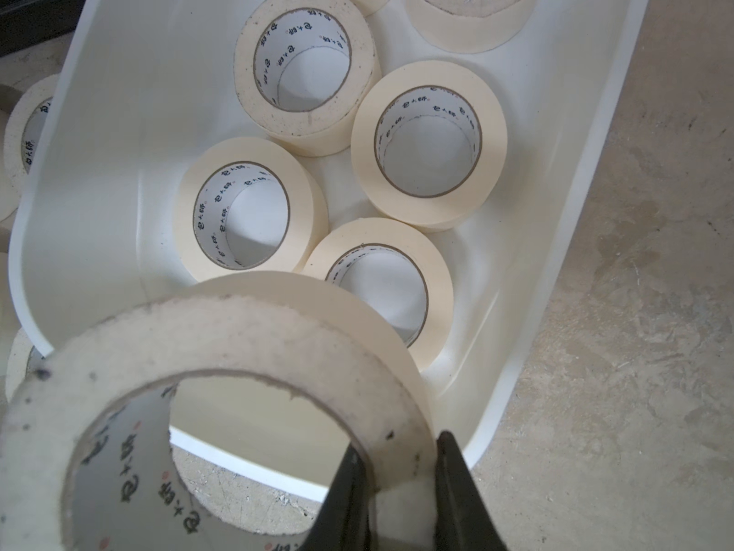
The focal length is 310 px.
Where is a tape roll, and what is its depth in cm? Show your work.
Pixel: (288, 27)
Endpoints: (234, 78), (380, 78)
Size in pixels = 380 - 234 = 146 px
Physical size ≈ 11.6 cm
Depth = focal length × physical size / size in pixels = 310 × 11.6 / 146 = 24.6 cm
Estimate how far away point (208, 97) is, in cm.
28.0
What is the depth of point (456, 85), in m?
0.23
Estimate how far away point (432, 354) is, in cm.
22.1
